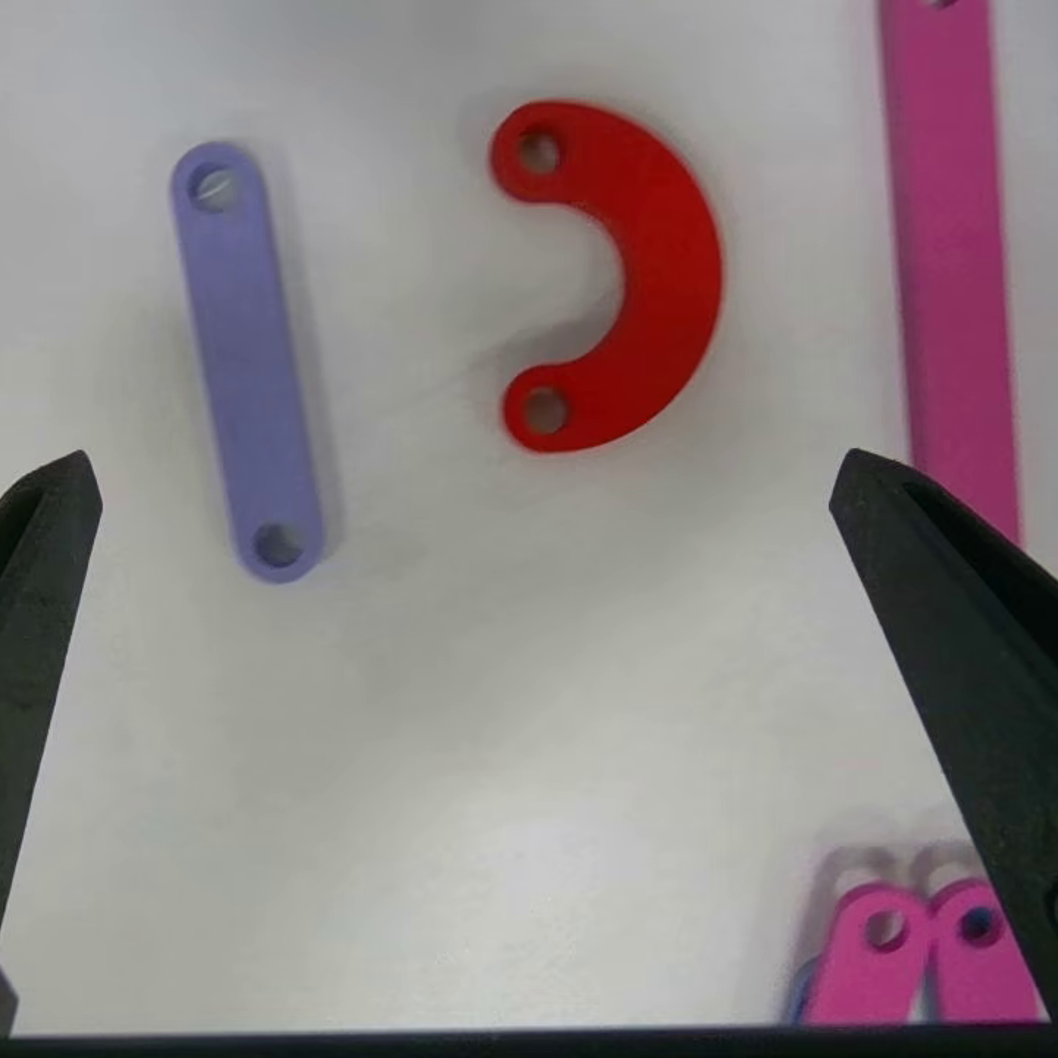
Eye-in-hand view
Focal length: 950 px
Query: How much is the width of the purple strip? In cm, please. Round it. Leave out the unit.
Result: 2
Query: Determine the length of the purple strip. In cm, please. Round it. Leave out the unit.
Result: 9
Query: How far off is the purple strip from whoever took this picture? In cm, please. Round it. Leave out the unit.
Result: 19
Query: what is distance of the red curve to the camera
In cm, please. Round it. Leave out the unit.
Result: 19
